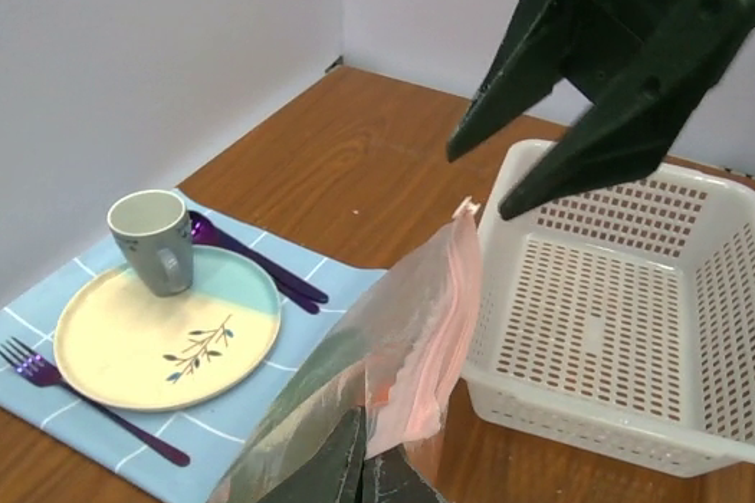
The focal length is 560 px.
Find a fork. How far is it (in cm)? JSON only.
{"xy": [25, 361], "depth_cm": 50.3}
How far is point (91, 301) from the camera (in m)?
0.550
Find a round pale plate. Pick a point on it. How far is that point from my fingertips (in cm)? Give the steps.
Where the fingertips would meet: at (369, 423), depth ≈ 14.8 cm
Round pale plate: at (134, 348), depth ≈ 51.7 cm
Ahead = object depth - fingertip depth = 51.7 - 14.8 = 36.9 cm
Right of the fingertips ≈ -23.8 cm
Down from the fingertips ≈ -0.8 cm
Total distance = sqrt(ahead^2 + right^2 + down^2) = sqrt(36.9^2 + (-23.8)^2 + (-0.8)^2) = 43.9 cm
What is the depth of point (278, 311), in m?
0.555
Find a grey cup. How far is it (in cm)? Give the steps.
Location: (150, 222)
Opposite edges: (137, 191), (178, 292)
Span in pixels = sqrt((178 - 137)^2 + (292 - 191)^2) = 109 px
True span ≈ 10.2 cm
Depth = focal length * true span / span in pixels = 560 * 10.2 / 109 = 52.4 cm
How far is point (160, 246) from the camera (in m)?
0.502
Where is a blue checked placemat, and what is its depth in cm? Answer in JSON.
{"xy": [210, 430], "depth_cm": 47.2}
